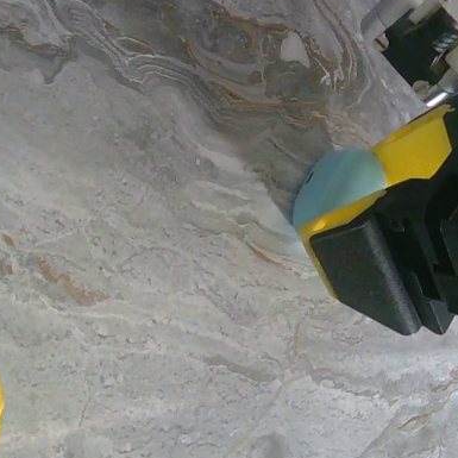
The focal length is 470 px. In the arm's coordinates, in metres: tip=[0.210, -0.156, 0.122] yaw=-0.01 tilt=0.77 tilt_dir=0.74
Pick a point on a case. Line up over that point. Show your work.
Case: at (336, 183)
Where the gripper would land: (69, 311)
Gap right in the picture ≈ 0.122 m
Gap up in the picture ≈ 0.055 m
Picture right, in the arm's axes = (cos(yaw), sin(yaw)) = (cos(-0.01), sin(-0.01)) = (1.000, -0.010)
Picture up, in the arm's axes = (-sin(yaw), cos(yaw)) = (0.010, 1.000)
Move = gap right × picture right + gap up × picture up = 0.122 × (1.000, -0.010) + 0.055 × (0.010, 1.000) = (0.123, 0.054) m
Target = tip + move = (0.210, -0.156) + (0.123, 0.054) = (0.333, -0.102) m
Length of the move = √(0.123² + 0.054²) = 0.134 m
Already lined up (within 0.02 m)? 0.134 ≥ 0.02, so no
